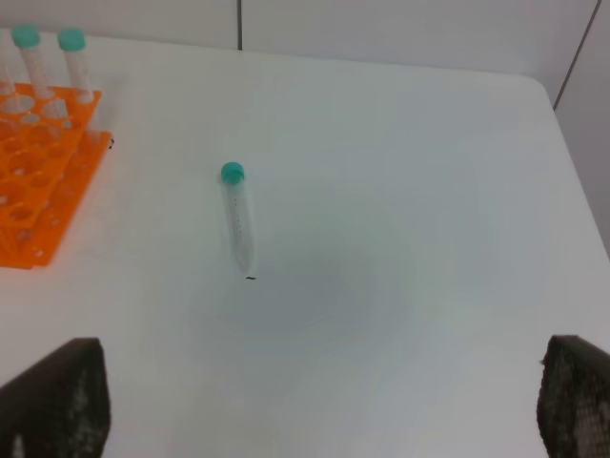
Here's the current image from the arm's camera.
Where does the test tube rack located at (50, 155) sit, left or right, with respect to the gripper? left
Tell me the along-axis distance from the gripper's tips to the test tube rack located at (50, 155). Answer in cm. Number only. 37.3
